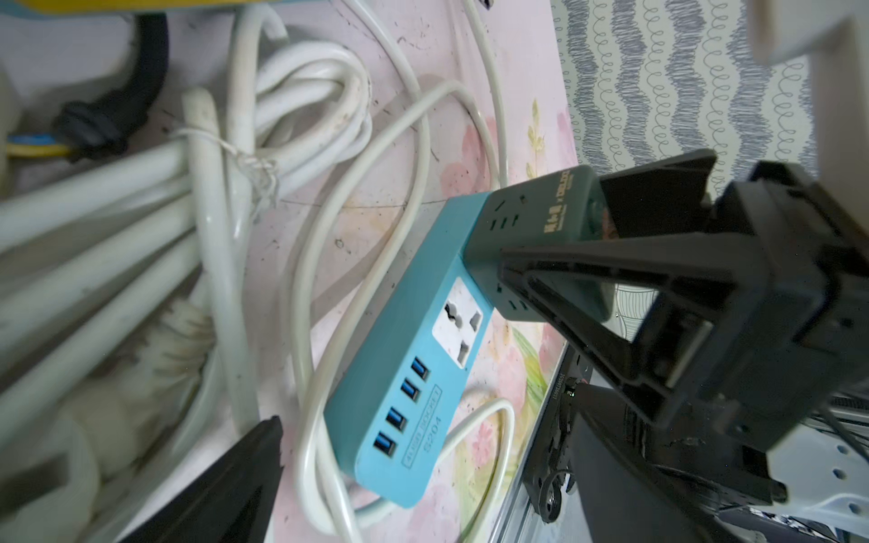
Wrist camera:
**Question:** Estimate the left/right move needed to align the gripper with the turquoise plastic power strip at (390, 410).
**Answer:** 1.6 centimetres to the left

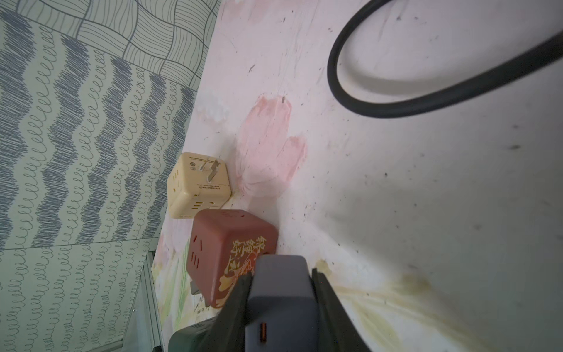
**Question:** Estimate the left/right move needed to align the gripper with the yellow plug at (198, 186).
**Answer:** 9.0 centimetres to the left

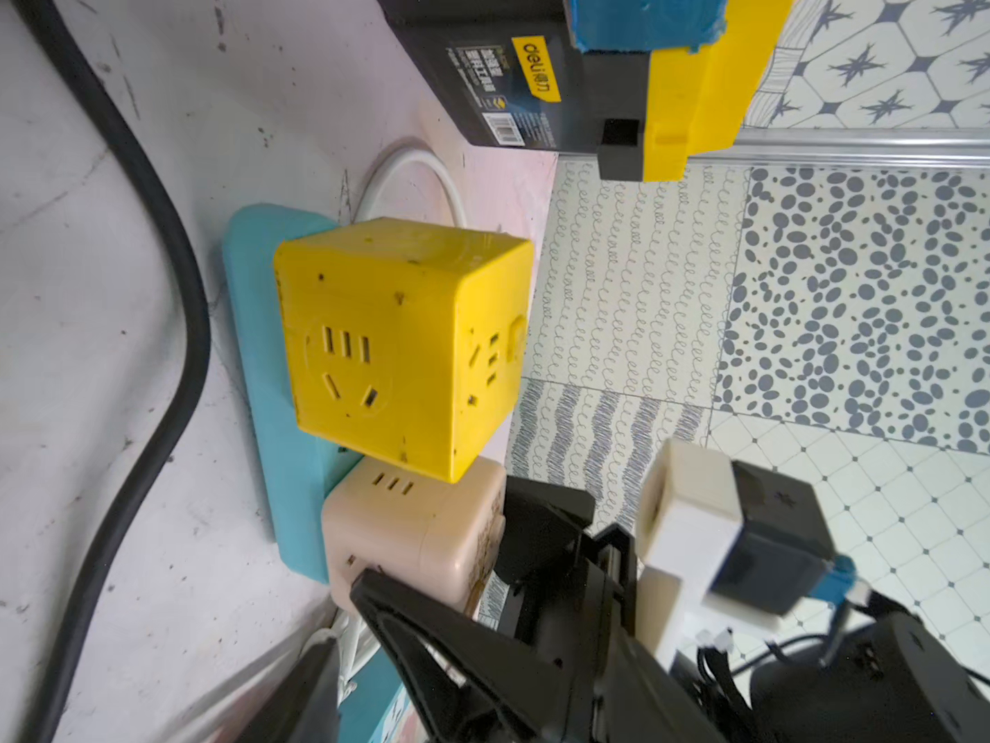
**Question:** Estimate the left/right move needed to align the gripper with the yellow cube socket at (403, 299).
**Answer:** 1.9 centimetres to the left

